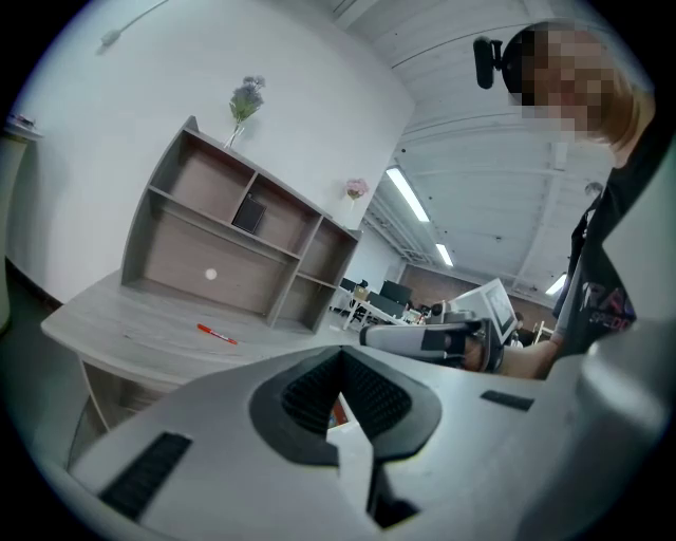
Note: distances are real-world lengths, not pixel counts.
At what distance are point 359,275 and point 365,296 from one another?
194.1 centimetres

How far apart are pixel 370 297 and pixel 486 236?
110.38 inches

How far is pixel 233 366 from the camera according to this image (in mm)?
318

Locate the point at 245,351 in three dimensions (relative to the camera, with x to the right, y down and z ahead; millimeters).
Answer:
(-279, 241, 394)

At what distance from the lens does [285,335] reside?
0.599 metres

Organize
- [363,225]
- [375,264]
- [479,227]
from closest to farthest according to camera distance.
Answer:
[479,227] → [363,225] → [375,264]

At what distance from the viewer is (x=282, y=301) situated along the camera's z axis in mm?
608

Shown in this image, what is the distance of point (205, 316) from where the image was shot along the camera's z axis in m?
0.427

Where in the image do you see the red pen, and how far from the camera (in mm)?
[213, 333], 377 mm

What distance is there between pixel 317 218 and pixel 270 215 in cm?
19.4

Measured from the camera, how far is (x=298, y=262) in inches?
24.06

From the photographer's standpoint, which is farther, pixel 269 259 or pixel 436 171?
pixel 436 171

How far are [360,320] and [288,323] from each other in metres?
3.582

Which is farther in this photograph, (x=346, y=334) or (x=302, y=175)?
(x=346, y=334)

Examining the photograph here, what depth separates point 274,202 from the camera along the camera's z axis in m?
0.598

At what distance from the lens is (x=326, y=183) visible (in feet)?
2.430

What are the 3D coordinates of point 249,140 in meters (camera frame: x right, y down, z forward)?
(-0.368, -0.520, 0.483)

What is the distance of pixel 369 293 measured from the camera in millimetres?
3298
